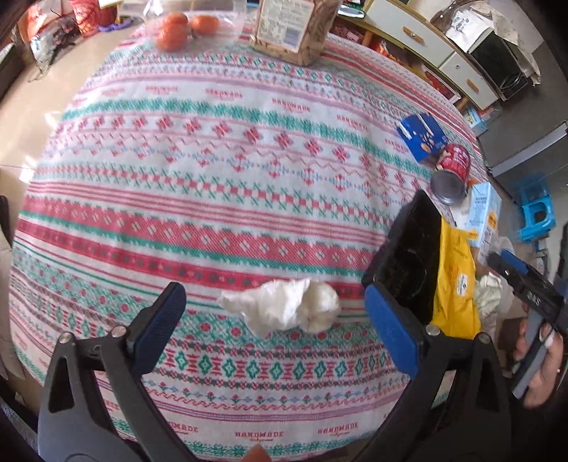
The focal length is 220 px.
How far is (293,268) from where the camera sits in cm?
15.9

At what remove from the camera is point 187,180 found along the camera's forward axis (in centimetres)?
16.1

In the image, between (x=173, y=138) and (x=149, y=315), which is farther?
(x=173, y=138)

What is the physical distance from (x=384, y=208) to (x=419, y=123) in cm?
14.4

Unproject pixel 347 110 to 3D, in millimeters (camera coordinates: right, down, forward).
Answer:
(81, -127, 212)

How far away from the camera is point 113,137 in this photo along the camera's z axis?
155 mm

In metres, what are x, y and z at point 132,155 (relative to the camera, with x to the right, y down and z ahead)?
(-0.124, -0.060, 0.155)

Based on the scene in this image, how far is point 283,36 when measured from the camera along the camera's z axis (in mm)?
184

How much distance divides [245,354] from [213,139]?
0.17 meters

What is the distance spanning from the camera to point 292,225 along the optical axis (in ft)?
0.55

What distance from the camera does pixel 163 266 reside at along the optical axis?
0.14m

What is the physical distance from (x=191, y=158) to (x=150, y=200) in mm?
48

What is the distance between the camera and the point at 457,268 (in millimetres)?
157

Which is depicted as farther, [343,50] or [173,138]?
[343,50]

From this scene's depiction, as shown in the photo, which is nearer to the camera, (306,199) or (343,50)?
(306,199)

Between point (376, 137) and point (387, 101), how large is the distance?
0.09 m

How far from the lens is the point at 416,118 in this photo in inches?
8.73

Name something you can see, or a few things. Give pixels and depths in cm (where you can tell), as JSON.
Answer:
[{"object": "patterned tablecloth", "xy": [212, 198], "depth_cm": 16.1}, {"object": "yellow wrapper", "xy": [455, 284], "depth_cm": 15.2}, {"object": "blue stool", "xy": [535, 210]}, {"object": "crumpled white tissue", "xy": [284, 310], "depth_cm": 12.4}, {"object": "black tray", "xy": [408, 256], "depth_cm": 15.3}]
